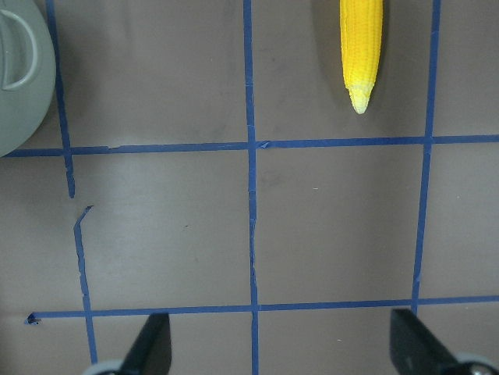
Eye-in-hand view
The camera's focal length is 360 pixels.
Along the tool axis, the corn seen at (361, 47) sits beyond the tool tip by 28 centimetres.
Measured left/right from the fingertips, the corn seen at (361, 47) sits 11 centimetres to the right.
